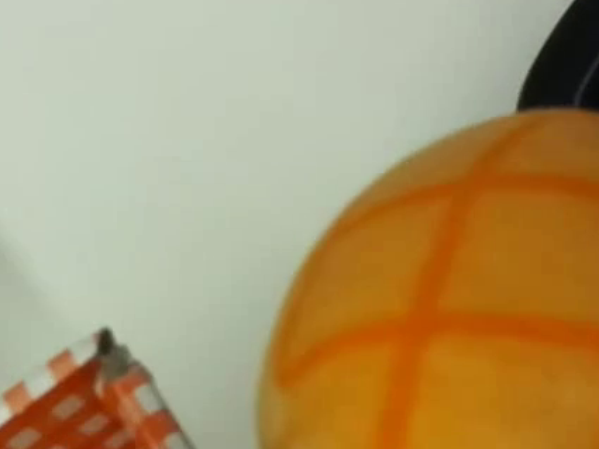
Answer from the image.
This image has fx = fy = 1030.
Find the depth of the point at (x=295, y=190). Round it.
about 30 cm
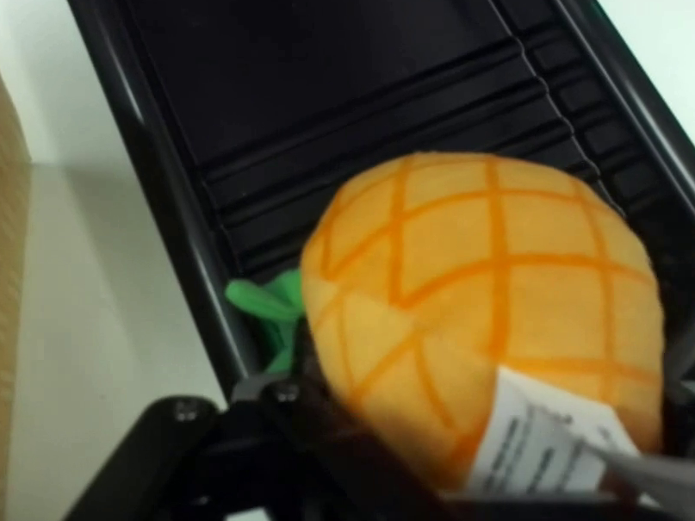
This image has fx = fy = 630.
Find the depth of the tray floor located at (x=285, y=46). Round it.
about 23 cm
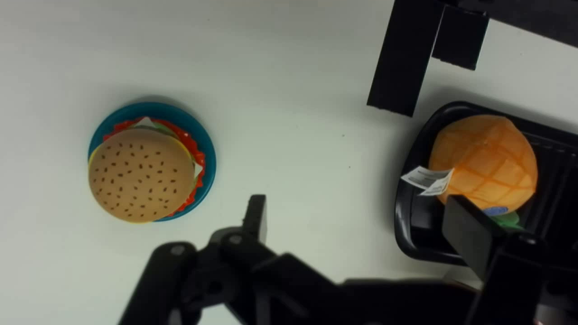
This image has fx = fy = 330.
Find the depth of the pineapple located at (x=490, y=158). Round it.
about 24 cm
